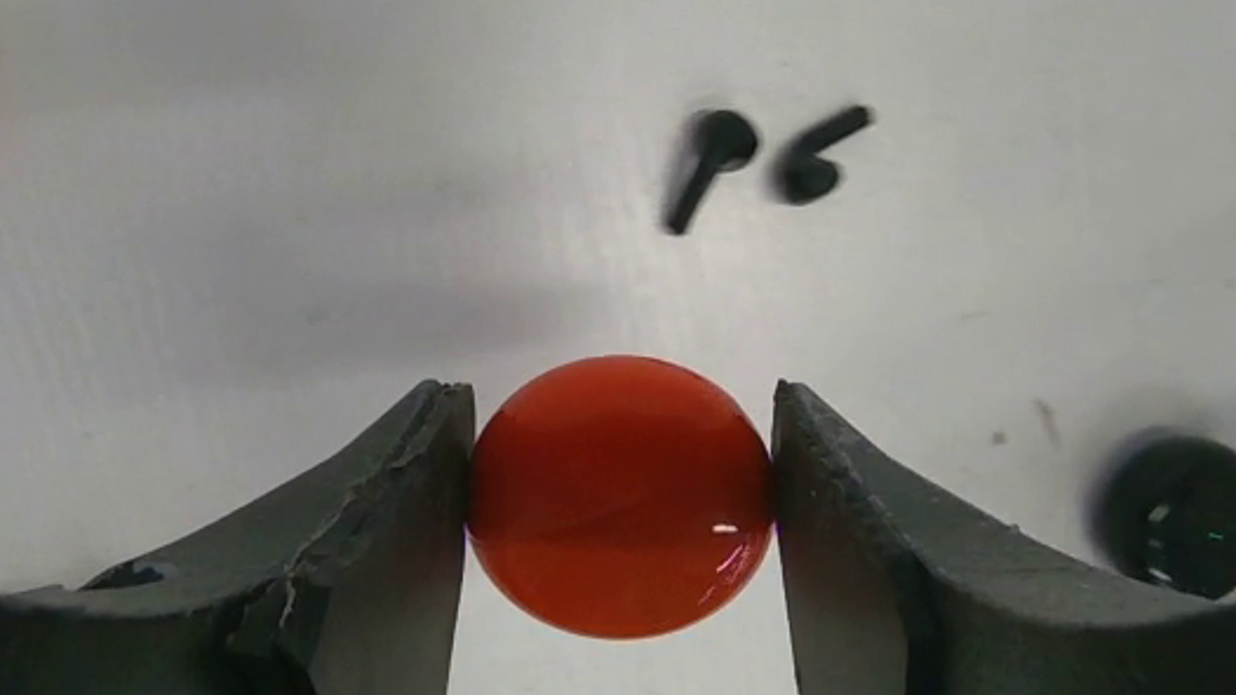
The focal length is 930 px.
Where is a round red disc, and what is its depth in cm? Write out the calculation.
Location: (623, 505)
Opposite edges: (621, 358), (621, 639)
Span in the image = 639 - 358 = 281 px
Actual span ≈ 4.4 cm
Distance from the camera = focal length × actual span / span in the image = 930 × 4.4 / 281 = 14.6 cm
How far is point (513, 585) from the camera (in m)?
0.143
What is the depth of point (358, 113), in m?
0.209
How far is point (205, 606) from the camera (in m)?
0.059
